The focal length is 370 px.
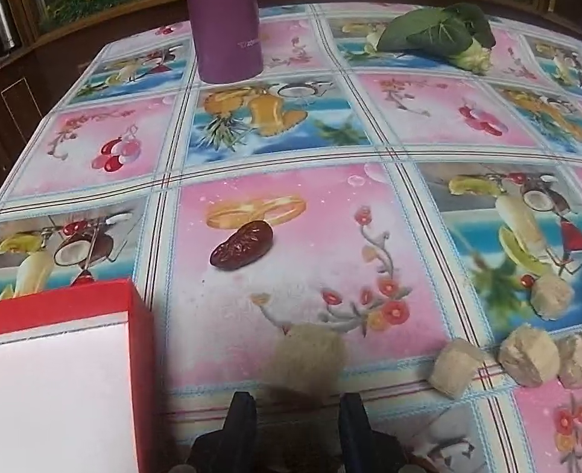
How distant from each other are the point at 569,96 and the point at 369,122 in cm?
31.9

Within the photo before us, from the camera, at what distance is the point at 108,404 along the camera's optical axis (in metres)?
0.13

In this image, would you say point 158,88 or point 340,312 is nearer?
point 340,312

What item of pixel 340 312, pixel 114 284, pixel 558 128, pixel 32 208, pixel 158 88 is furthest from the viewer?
pixel 158 88

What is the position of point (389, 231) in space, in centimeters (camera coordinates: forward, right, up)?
(19.2, 5.2, 0.3)

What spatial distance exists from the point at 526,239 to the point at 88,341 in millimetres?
237

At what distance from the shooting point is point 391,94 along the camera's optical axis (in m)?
0.30

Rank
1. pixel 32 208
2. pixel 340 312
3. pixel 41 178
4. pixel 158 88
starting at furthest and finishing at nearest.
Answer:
pixel 158 88 → pixel 41 178 → pixel 32 208 → pixel 340 312

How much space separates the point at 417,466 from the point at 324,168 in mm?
186

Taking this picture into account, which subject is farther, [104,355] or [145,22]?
[145,22]

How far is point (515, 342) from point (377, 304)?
64 mm

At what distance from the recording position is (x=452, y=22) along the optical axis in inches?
13.19

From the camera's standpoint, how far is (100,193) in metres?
0.23

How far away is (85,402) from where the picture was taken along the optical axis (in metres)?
0.13

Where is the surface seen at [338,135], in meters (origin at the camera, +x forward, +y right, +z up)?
(0.255, 0.033, 0.072)

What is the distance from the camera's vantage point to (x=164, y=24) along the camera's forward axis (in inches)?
40.06

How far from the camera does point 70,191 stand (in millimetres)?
234

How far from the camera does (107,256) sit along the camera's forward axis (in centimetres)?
19.2

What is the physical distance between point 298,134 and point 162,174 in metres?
0.10

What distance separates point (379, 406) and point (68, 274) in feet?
0.58

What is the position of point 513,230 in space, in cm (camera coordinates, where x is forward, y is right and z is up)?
(19.1, 13.0, 0.9)

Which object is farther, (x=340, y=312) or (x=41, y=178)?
(x=41, y=178)

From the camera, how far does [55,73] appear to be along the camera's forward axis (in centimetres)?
104.6
